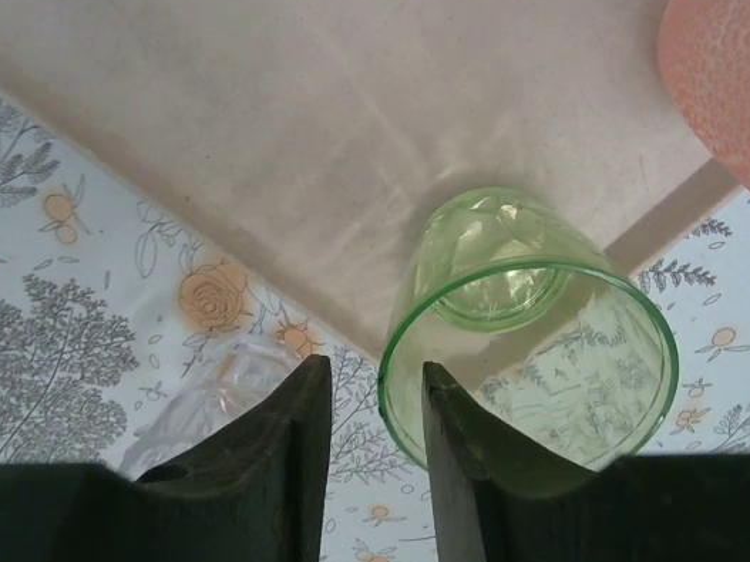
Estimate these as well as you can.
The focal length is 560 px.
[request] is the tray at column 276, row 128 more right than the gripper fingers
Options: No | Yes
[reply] No
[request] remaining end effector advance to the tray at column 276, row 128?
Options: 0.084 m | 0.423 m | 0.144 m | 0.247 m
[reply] 0.084 m
